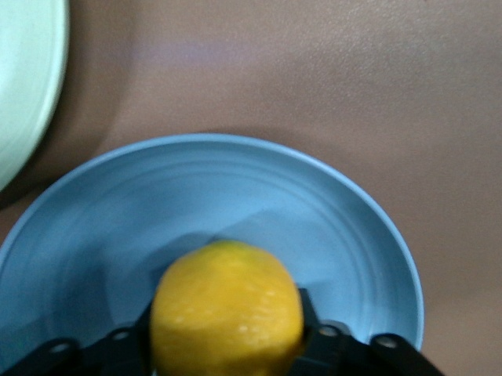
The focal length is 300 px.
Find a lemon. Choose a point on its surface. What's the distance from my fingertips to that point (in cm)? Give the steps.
Where the fingertips would meet: at (232, 299), depth: about 16.4 cm
Lemon: at (227, 316), depth: about 9.9 cm
Forward = object depth - fingertip depth = 9.9 - 16.4 = -6.5 cm
Right of the fingertips: about 0.3 cm
Down from the fingertips: about -1.8 cm
Distance = sqrt(forward^2 + right^2 + down^2) = sqrt((-6.5)^2 + 0.3^2 + (-1.8)^2) = 6.8 cm
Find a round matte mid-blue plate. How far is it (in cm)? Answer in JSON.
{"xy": [86, 256], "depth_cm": 13.8}
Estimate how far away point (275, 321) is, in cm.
10.3
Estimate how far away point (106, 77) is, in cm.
12.9
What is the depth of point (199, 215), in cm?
13.8
